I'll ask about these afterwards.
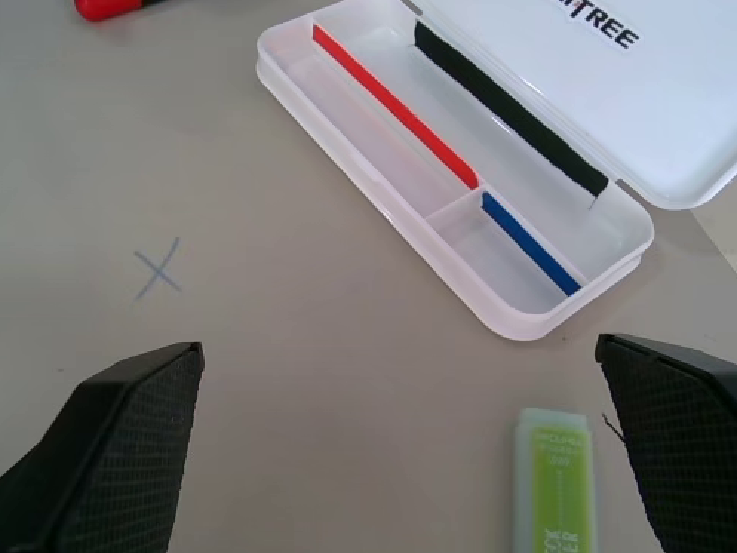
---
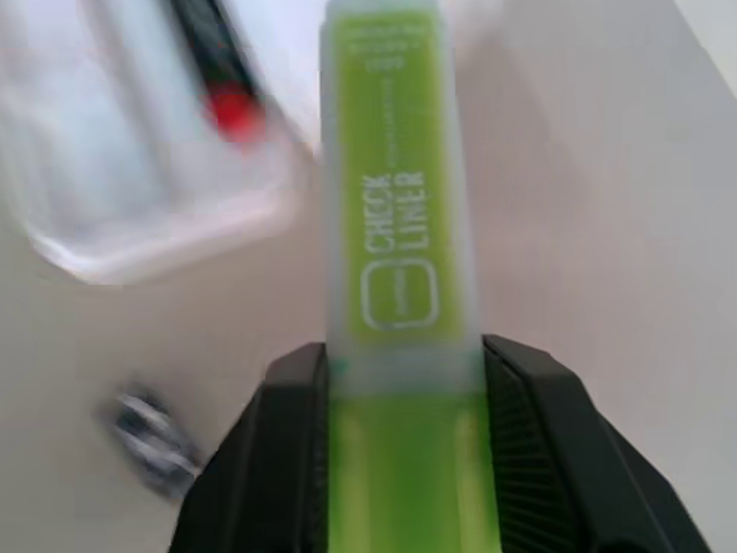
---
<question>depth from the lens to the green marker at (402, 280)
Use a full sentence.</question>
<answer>From the viewpoint of this photo, the green marker at (402, 280) is 91 mm away.</answer>
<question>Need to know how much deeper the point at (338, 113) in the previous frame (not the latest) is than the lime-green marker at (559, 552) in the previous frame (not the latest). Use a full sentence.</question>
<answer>The point at (338, 113) in the previous frame (not the latest) sits deeper in the scene than the lime-green marker at (559, 552) in the previous frame (not the latest), by 117 mm.</answer>
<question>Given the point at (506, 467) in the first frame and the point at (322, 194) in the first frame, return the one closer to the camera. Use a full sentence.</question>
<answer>Looking at the point at (506, 467) in the first frame and the point at (322, 194) in the first frame, the camera sits closer to the point at (506, 467) in the first frame.</answer>
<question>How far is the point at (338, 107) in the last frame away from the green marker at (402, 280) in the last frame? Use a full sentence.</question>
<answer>The estimated distance from the green marker at (402, 280) in the last frame to the point at (338, 107) in the last frame is 34 mm.</answer>
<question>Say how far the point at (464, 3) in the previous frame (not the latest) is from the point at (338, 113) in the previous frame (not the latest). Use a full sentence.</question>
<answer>A straight line from the point at (464, 3) in the previous frame (not the latest) to the point at (338, 113) in the previous frame (not the latest) would be 84 mm long.</answer>
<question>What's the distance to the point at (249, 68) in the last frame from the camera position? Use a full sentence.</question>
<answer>The point at (249, 68) in the last frame lies at roughly 219 mm from the camera.</answer>
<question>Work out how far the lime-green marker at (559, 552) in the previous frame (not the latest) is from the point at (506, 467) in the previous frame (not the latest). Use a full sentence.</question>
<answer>As the crow flies, the lime-green marker at (559, 552) in the previous frame (not the latest) to the point at (506, 467) in the previous frame (not the latest) is 35 mm.</answer>
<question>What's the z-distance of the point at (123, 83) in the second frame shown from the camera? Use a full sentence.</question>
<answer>The distance between the camera and the point at (123, 83) in the second frame shown comes out to 213 mm.</answer>
